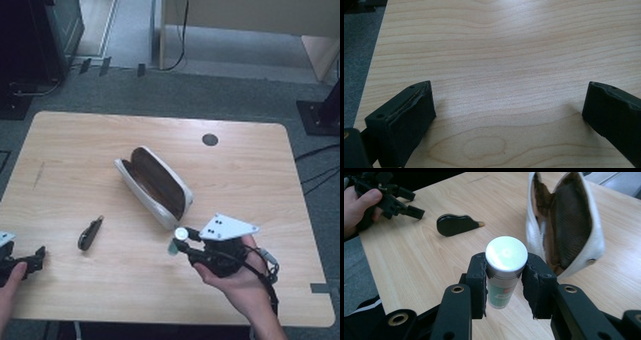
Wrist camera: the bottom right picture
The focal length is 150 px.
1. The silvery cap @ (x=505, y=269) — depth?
8.7 centimeters
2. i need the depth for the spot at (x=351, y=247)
122.2 centimeters
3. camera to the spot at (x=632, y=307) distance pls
22.3 centimeters
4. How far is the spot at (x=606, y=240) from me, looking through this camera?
30.6 centimeters
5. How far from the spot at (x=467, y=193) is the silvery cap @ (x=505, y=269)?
40.3 centimeters
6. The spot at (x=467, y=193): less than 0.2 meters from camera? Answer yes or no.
no
